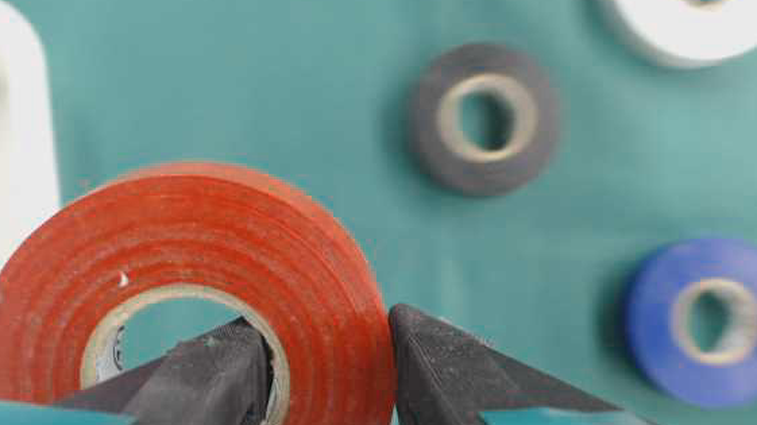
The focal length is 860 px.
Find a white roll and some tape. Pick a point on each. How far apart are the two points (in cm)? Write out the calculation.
White roll: pixel (679, 30), depth ≈ 37.9 cm
Tape: pixel (499, 73), depth ≈ 37.4 cm
Difference across the image ≈ 8.4 cm
Depth difference = 37.9 - 37.4 = 0.5 cm
Total distance = sqrt(difference across the image^2 + depth difference^2) = sqrt(8.4^2 + 0.5^2) = 8.4 cm
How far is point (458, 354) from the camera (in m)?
0.130
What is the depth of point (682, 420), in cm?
39.6
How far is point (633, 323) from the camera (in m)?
0.377
